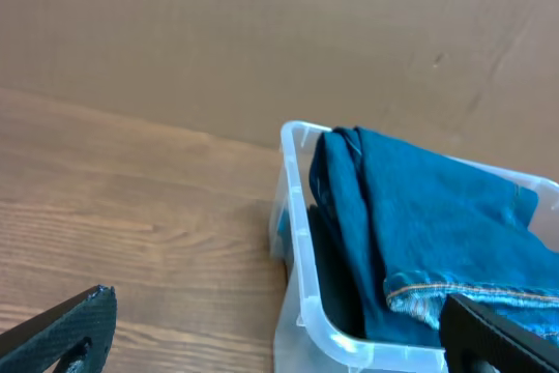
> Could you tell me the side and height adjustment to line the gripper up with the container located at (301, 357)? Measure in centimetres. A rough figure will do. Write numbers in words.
Two centimetres right / fifteen centimetres down
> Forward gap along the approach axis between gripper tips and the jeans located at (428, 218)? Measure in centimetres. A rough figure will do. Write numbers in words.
Seventeen centimetres
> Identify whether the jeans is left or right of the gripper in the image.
Right
